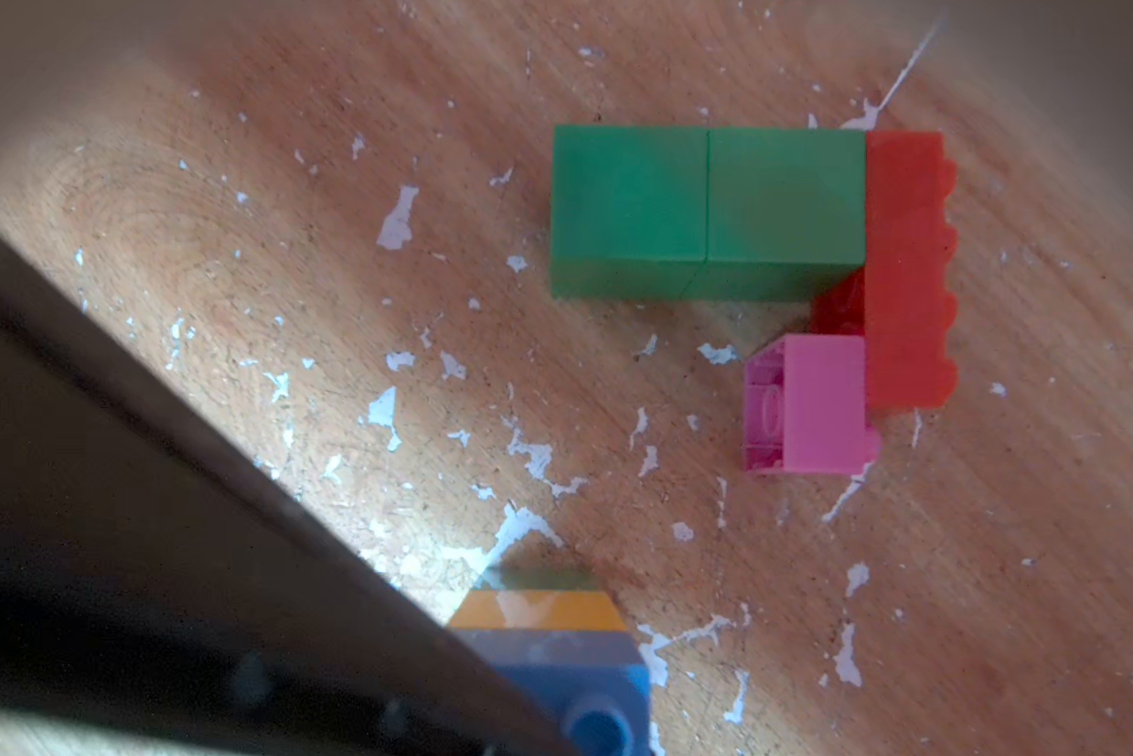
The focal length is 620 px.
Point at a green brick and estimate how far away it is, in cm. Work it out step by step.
Position in the image: (630, 173)
Endpoints: (551, 211), (706, 214)
Size in pixels = √((706 - 551)² + (214 - 211)²) = 155 px
Actual size ≈ 3.7 cm
Distance = focal length · actual size / size in pixels = 620 · 3.7 / 155 = 14.8 cm
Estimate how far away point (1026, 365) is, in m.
0.176
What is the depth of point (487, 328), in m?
0.179
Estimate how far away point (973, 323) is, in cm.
17.7
